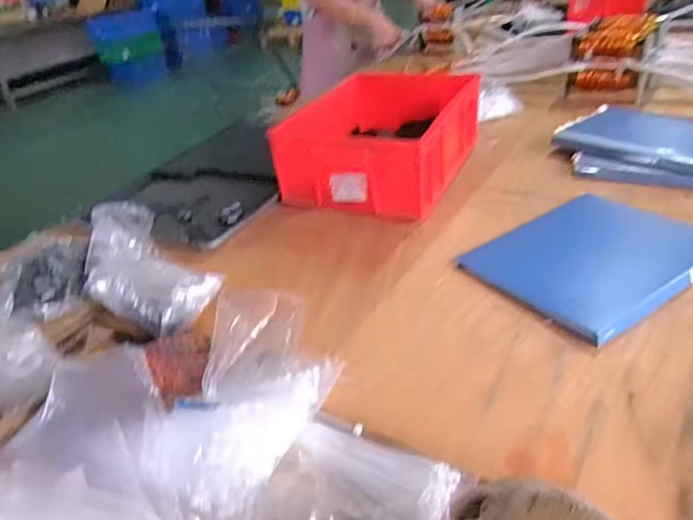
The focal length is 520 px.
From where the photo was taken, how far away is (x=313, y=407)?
559 millimetres

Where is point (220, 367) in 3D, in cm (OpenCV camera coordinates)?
(-14.0, 11.9, 57.4)

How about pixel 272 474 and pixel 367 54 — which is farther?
pixel 367 54

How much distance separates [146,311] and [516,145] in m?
0.858

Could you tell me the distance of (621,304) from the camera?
25.72 inches

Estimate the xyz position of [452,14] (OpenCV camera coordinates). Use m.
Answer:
(0.387, -0.894, 1.889)

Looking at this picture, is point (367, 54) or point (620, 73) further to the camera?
point (367, 54)

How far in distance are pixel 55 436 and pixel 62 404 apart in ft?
0.105

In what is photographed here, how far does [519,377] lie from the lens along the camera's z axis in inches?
22.73

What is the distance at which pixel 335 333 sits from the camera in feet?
2.222

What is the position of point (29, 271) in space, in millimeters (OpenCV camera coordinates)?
(-465, 16, 762)

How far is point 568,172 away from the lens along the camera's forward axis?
1005 mm

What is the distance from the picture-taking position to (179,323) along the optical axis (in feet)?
2.233

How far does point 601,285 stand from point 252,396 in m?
0.480

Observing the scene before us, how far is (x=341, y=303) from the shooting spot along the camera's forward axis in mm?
744

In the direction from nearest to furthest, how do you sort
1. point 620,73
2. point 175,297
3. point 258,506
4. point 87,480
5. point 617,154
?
point 258,506, point 87,480, point 175,297, point 617,154, point 620,73

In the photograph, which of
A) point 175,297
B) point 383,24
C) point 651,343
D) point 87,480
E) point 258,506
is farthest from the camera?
point 383,24

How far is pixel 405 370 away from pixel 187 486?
264mm

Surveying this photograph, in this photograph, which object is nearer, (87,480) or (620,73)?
(87,480)

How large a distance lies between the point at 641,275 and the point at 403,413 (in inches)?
15.39

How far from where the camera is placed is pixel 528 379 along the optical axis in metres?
0.573

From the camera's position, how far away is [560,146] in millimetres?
1072

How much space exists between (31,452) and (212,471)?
20.9 centimetres
